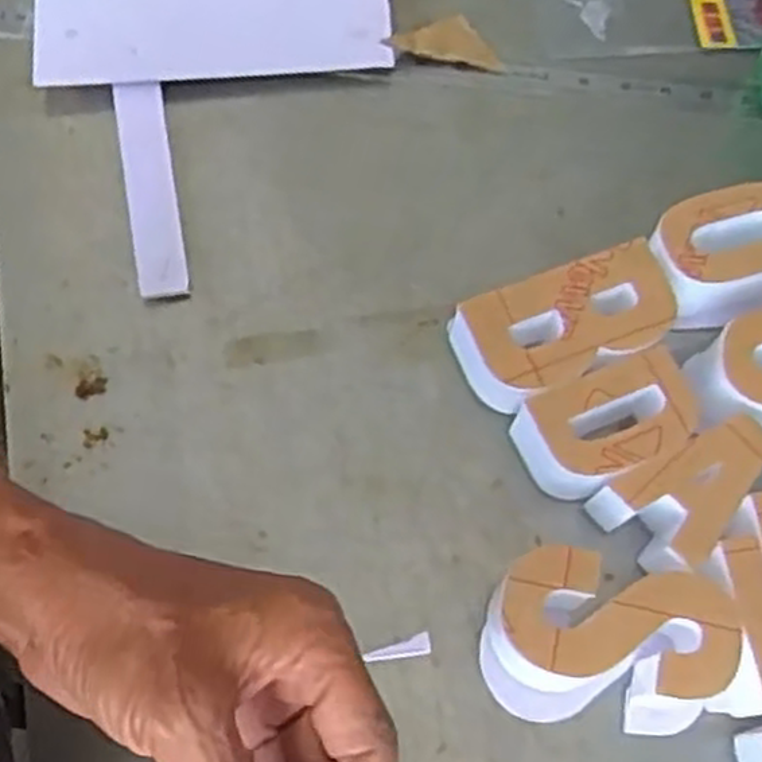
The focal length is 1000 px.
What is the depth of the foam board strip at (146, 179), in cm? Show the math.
Opposite edges: (135, 84), (166, 299)
Physical size ≈ 12.7 cm
Size in the image = √((166 - 135)² + (299 - 84)²) = 217 px
Distance = focal length · physical size / size in the image = 1000 · 12.7 / 217 = 58.5 cm
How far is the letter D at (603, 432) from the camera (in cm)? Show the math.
Opposite edges: (524, 467), (689, 385)
Physical size ≈ 9.7 cm
Size in the image = √((689 - 524)² + (467 - 385)²) = 184 px
Distance = focal length · physical size / size in the image = 1000 · 9.7 / 184 = 52.7 cm
